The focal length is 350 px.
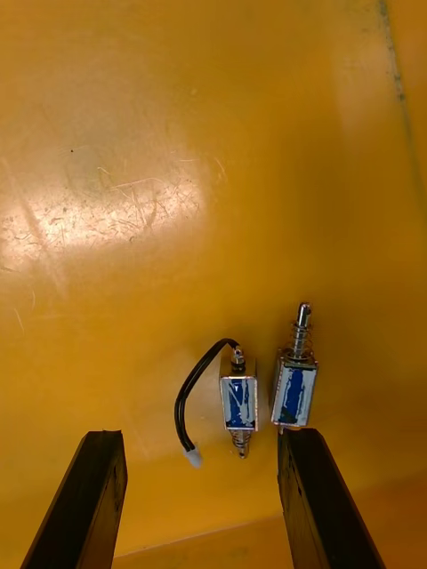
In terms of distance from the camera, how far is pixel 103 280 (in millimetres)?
150

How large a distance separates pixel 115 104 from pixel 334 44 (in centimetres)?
8.3

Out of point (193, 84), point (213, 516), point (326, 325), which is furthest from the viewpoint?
point (213, 516)

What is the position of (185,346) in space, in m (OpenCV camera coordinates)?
(-0.009, 0.031, 0.156)

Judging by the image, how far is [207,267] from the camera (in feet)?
0.481

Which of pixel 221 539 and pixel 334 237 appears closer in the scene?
pixel 334 237

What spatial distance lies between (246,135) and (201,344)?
0.089 metres

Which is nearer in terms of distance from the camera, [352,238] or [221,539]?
[352,238]

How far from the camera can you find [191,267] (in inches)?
5.78

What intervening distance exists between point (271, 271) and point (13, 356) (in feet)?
0.404

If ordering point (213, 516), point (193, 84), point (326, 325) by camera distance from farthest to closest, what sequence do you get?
1. point (213, 516)
2. point (326, 325)
3. point (193, 84)

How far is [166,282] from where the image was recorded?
0.489 feet

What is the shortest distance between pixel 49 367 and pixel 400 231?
16.4 centimetres

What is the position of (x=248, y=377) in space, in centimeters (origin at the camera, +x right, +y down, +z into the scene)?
(1.8, 4.2, 14.4)

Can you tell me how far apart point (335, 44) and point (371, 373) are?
0.135m

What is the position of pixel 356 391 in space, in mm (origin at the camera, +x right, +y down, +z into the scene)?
(69, 53, 159)

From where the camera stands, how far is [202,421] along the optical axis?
0.166m

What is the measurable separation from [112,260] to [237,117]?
7.5 cm

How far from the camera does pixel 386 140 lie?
0.132 metres

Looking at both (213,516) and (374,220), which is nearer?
(374,220)

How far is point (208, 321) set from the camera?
0.153 meters

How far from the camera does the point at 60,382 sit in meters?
0.163

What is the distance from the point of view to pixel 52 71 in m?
0.129
